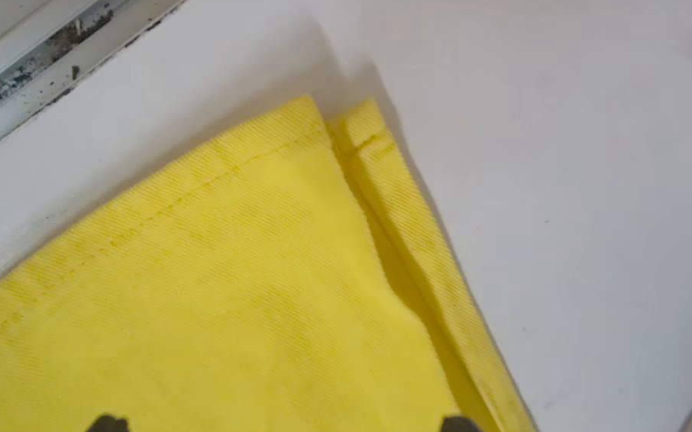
The spot at pixel (75, 232) is at a depth of 18.0 cm.
The spot at pixel (528, 320) is at a depth of 24.2 cm.
The spot at pixel (67, 346) is at a depth of 18.6 cm.
The spot at pixel (528, 426) is at a depth of 25.2 cm.
The spot at pixel (147, 255) is at a depth of 18.8 cm.
The spot at pixel (123, 27) is at a depth of 18.5 cm.
Straight-line distance, the spot at pixel (475, 152) to the spot at pixel (147, 255): 13.7 cm.
The range from the camera to the spot at pixel (475, 152) is 21.8 cm.
